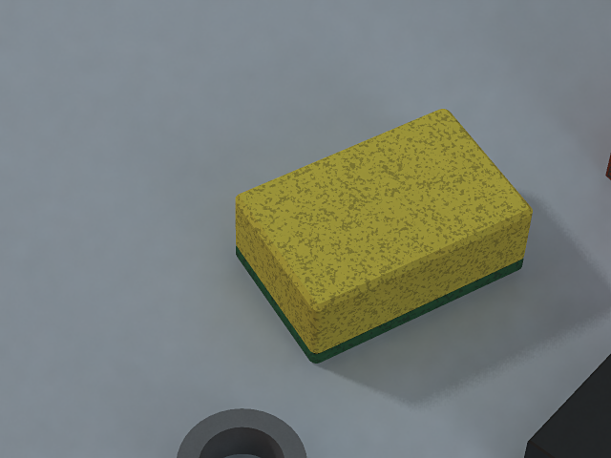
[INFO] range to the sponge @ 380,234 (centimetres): 69.4
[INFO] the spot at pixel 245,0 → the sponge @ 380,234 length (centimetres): 18.4
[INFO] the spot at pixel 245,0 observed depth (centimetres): 83.1
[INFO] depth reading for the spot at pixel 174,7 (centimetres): 82.7
